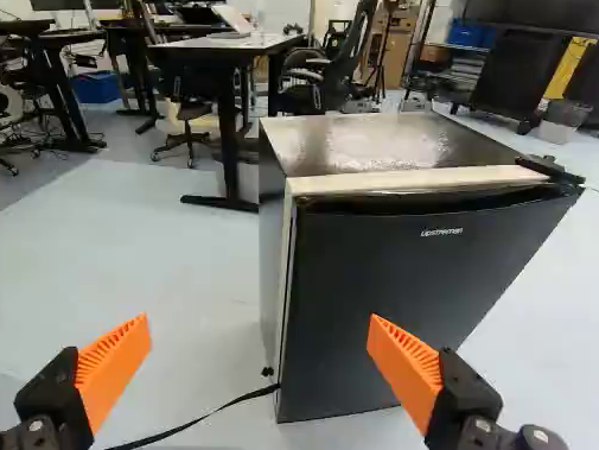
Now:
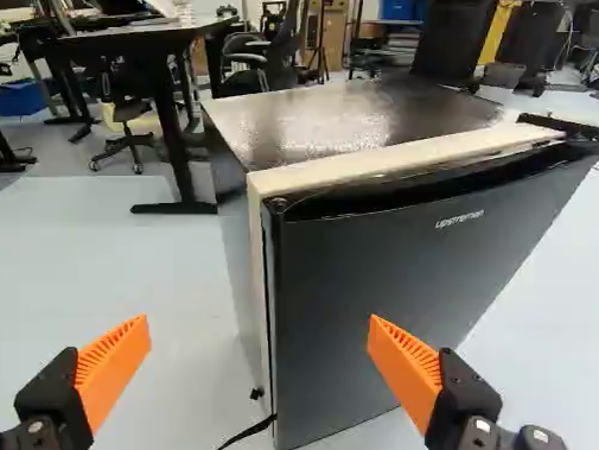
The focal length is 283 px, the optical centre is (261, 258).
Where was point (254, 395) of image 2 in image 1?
[265, 372]
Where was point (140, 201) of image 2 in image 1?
[190, 192]
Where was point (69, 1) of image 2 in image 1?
[153, 6]
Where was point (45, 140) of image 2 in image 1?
[115, 128]
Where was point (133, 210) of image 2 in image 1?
[183, 200]
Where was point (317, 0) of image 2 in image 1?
[383, 20]
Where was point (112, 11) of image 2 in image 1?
[190, 20]
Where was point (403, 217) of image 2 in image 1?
[401, 224]
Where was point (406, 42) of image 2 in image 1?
[469, 68]
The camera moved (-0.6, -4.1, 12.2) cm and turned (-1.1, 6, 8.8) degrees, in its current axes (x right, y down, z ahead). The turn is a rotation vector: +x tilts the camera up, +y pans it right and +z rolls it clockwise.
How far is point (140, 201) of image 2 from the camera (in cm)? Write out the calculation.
Match in image 1: (190, 192)
Lens distortion: small
Corrected for the turn = (190, 192) rotated by (1.1, -6, -8.8) degrees = (147, 198)
Shift in x = 147 - 140 = 7 px, too small to triangulate
Estimated depth ≈ 178.9 cm
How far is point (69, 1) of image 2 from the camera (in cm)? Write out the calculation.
Match in image 1: (153, 6)
Lens distortion: too large to triangulate
Estimated depth ≈ 176.9 cm
